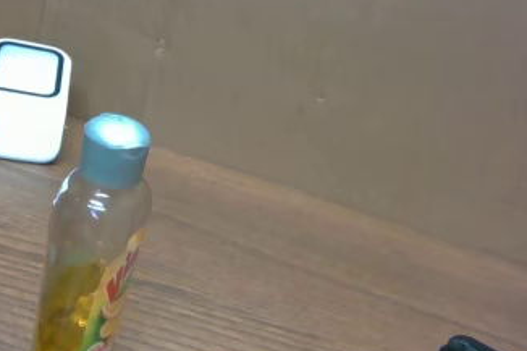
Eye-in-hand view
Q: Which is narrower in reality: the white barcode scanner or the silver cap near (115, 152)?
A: the silver cap
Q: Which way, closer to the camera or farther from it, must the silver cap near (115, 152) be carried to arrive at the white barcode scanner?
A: farther
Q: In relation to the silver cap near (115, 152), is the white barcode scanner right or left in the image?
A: left
